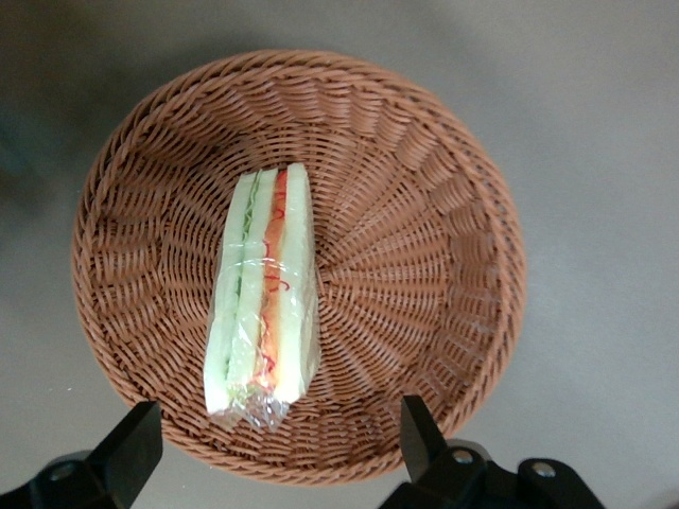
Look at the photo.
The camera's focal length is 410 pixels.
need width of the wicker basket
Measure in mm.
291mm
